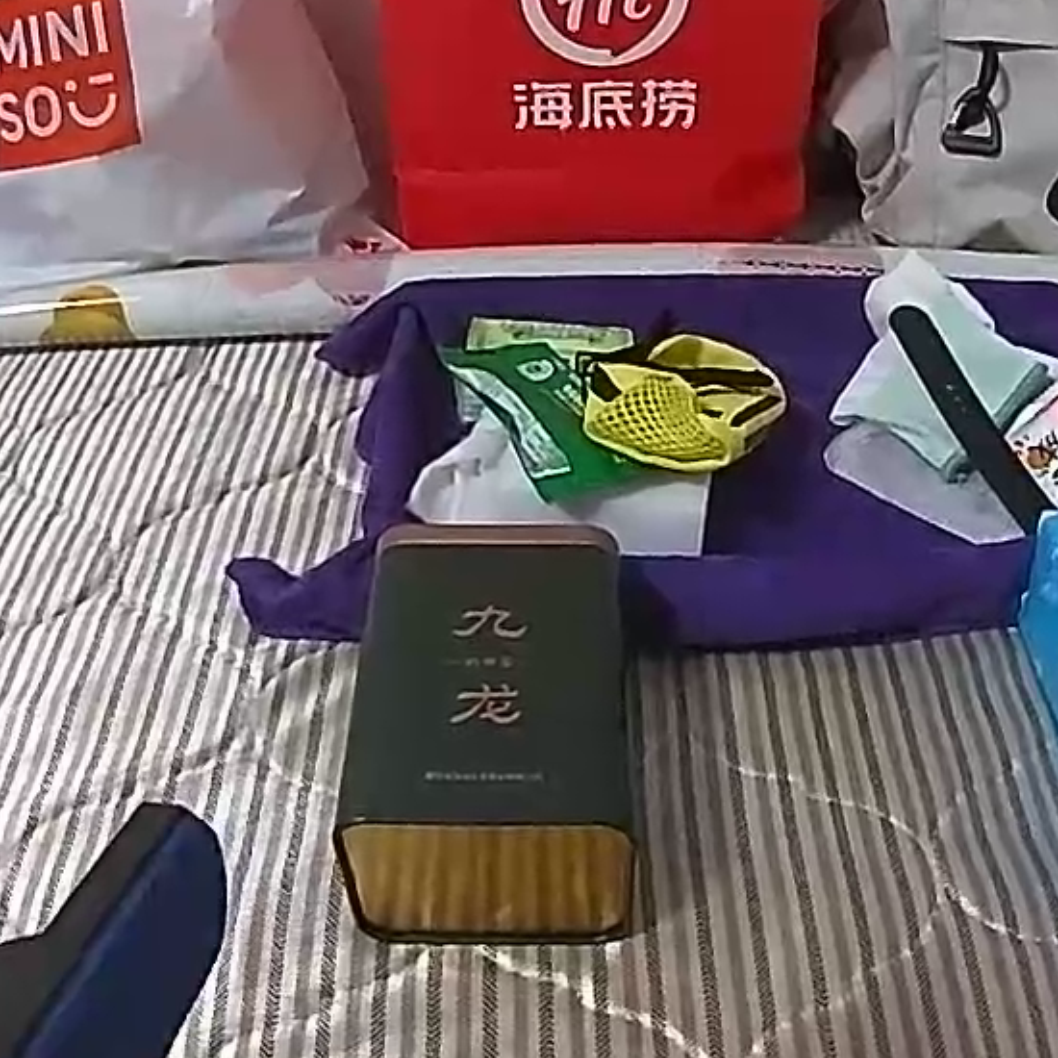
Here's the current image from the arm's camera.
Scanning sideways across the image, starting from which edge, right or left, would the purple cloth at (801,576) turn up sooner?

right

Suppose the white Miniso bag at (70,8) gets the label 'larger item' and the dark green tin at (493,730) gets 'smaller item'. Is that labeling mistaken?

no

